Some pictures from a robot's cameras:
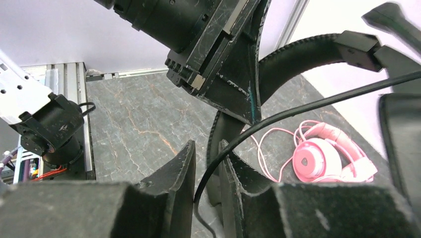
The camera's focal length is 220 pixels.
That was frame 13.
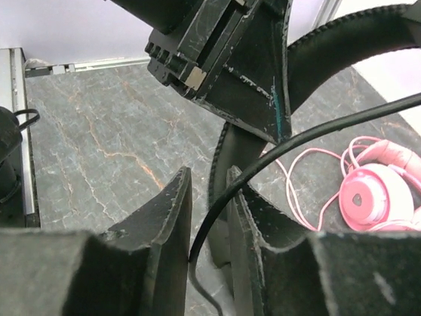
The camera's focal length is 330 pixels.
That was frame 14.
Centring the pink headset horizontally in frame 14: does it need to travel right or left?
left

